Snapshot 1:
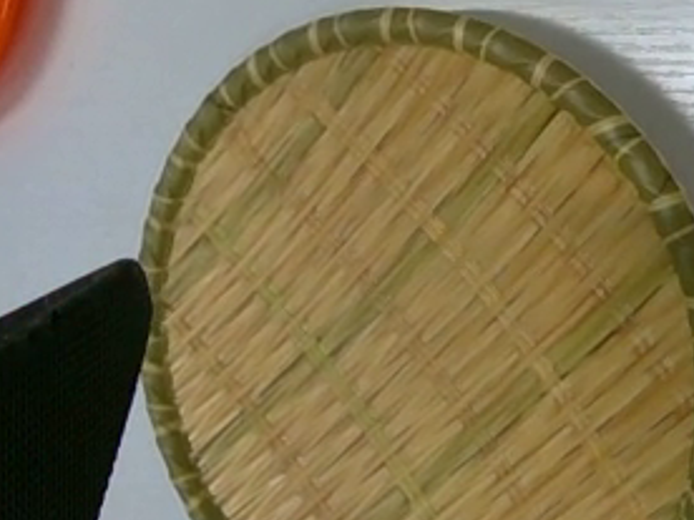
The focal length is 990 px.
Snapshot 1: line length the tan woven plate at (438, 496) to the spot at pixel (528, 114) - 105 millimetres
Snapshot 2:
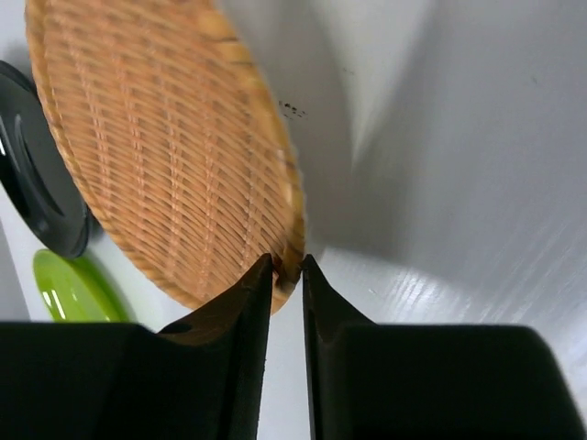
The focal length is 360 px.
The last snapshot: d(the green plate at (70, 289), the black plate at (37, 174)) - 117 millimetres
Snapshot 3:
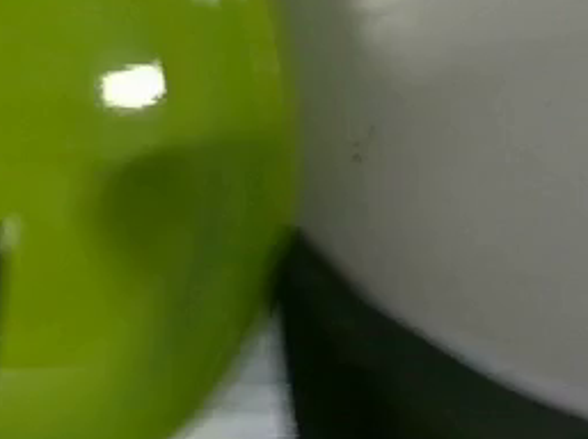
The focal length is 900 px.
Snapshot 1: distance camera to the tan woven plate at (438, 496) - 266 millimetres
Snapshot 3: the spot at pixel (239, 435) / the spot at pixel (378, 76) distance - 72 millimetres
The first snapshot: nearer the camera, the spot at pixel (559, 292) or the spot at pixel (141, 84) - the spot at pixel (559, 292)
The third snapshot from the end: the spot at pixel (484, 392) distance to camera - 255 millimetres
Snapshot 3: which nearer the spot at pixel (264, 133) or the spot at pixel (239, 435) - the spot at pixel (264, 133)
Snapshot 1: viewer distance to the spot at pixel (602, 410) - 232 millimetres
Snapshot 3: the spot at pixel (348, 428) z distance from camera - 83 millimetres
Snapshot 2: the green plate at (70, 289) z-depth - 345 millimetres
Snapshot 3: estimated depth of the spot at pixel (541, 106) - 132 millimetres
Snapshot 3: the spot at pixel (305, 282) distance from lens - 117 millimetres
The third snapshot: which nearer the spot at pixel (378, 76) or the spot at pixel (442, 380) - the spot at pixel (442, 380)
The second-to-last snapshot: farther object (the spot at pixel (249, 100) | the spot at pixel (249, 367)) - the spot at pixel (249, 100)
